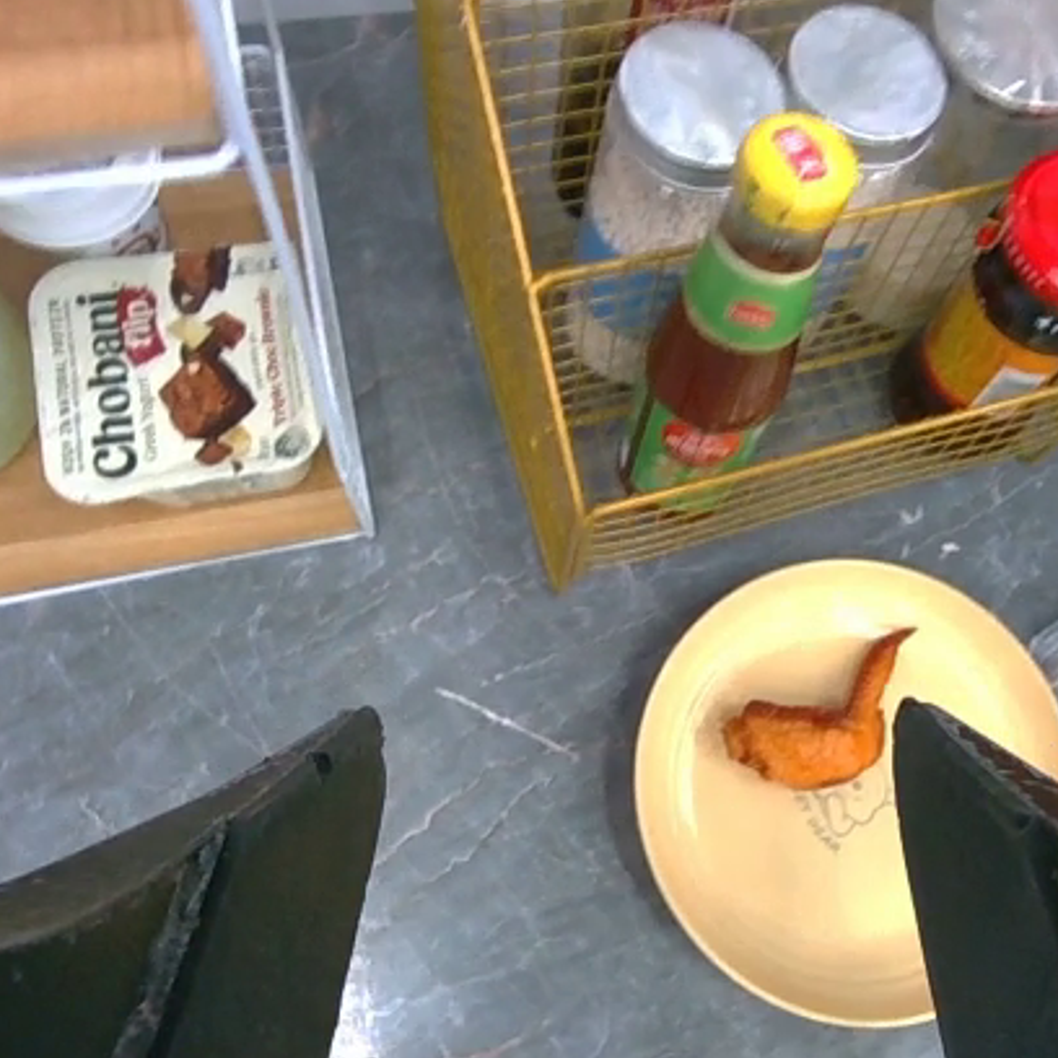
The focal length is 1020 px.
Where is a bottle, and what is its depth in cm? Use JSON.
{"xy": [724, 343], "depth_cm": 32.3}
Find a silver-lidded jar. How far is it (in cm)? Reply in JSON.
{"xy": [696, 84], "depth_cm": 32.6}
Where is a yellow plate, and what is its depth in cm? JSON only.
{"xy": [781, 880], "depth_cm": 44.2}
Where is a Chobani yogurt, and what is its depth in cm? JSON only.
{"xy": [172, 369], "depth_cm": 41.3}
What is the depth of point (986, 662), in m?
0.472
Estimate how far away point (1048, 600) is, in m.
0.503
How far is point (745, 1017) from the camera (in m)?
0.430
